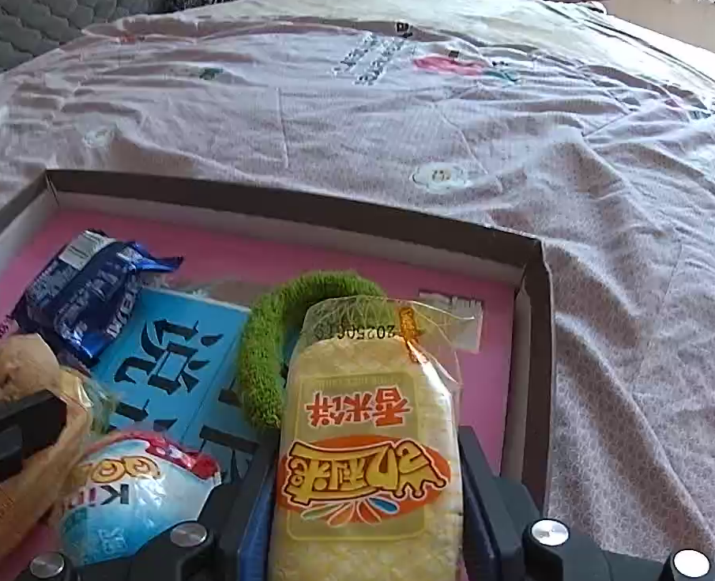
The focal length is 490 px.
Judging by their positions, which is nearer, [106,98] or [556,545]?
[556,545]

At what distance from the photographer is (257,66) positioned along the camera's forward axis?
1.482ft

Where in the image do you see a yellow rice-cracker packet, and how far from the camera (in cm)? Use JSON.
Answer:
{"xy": [366, 475], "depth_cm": 9.3}

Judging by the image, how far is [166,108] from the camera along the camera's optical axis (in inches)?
14.73

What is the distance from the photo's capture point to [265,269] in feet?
0.779

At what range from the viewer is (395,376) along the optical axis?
11.1 cm

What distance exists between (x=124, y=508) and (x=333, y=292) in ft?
0.411

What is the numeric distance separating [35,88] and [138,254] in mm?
446

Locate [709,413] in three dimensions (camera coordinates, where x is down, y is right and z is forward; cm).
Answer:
(5.5, 16.2, 17.5)

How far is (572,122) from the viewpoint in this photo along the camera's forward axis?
0.368 m

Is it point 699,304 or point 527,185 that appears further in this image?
point 527,185

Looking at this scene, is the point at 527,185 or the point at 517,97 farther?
the point at 517,97

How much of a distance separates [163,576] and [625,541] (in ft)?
0.512

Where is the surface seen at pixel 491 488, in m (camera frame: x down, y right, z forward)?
(0.040, 0.027, 0.089)

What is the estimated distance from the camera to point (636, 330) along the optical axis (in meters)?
0.209

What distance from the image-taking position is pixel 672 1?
170.2 cm

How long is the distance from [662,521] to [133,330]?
23.9 centimetres

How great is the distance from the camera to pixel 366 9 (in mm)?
768
